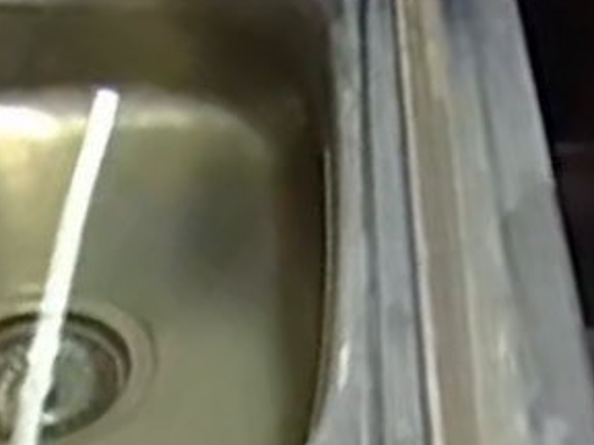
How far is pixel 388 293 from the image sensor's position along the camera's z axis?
594 mm

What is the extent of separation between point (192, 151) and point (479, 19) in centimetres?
16.3

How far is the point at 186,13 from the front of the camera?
0.811 meters

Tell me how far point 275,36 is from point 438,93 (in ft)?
0.420

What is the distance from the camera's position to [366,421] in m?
0.540

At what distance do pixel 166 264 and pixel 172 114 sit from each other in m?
0.098

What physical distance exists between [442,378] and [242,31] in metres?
0.305

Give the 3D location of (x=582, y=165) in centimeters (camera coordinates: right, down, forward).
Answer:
(31.8, -6.3, 174.2)

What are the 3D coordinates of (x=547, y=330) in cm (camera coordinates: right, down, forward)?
(9.1, 3.9, 56.8)

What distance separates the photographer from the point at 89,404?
72.2 centimetres

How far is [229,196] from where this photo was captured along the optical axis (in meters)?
0.795

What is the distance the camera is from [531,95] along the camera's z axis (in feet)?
2.254

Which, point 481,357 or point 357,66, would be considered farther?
point 357,66

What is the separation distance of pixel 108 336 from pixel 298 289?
0.105m

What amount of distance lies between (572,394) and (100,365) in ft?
0.863

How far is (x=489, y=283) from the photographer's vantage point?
1.949 ft

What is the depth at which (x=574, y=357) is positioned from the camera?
0.555m

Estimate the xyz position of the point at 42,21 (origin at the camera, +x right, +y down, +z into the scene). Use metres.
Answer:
(-0.138, -0.109, 0.840)

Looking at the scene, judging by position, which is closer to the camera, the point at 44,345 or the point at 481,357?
the point at 481,357

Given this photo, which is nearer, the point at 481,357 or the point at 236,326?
the point at 481,357

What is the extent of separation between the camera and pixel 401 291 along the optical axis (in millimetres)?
593
